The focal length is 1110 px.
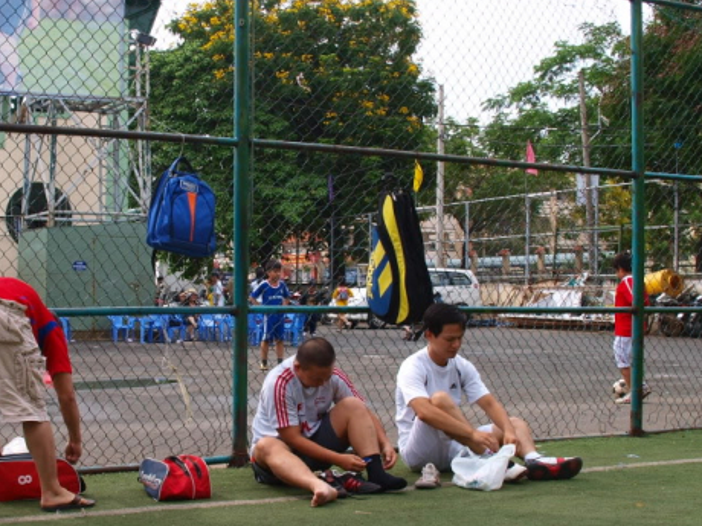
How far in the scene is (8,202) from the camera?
24.2 feet

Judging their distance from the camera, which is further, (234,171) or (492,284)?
(492,284)

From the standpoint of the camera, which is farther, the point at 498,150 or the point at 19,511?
the point at 498,150

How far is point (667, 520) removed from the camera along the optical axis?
4.95 m

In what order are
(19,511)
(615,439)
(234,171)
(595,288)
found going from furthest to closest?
(595,288)
(615,439)
(234,171)
(19,511)

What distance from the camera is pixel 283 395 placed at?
18.5 ft

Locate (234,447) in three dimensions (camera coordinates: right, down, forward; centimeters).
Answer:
(-69, 109, 645)

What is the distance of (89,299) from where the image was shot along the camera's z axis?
30.8ft

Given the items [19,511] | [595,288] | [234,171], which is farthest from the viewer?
[595,288]

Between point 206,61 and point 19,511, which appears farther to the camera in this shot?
point 206,61

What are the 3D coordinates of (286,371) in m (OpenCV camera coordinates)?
(-0.33, 0.56, 5.69)

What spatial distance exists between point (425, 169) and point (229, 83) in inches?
63.3

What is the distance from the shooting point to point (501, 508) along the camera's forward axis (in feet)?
17.3

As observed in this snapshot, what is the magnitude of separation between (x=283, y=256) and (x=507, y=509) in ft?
8.12

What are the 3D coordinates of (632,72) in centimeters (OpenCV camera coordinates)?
(194, -131, 789)

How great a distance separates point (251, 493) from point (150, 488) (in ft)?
1.73

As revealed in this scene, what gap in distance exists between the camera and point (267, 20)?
263 inches

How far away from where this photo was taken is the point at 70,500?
505cm

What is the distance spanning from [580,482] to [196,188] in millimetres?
2632

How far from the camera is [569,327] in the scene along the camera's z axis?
12.5 meters

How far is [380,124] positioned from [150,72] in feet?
4.90

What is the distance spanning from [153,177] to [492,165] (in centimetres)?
236

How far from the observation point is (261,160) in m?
6.99
